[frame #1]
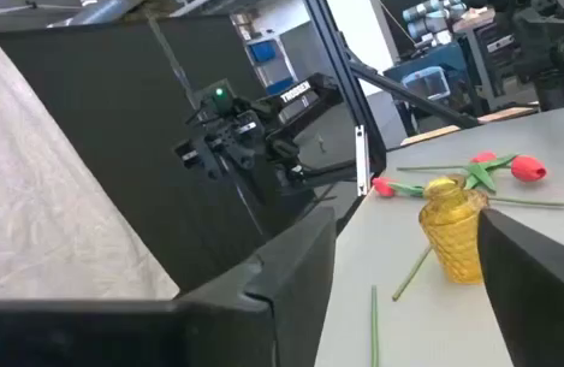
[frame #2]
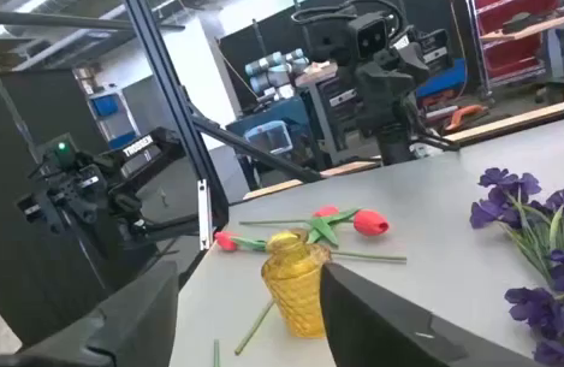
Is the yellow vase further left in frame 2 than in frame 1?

yes

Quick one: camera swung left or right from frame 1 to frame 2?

right

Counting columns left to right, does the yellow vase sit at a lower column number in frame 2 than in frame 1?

yes

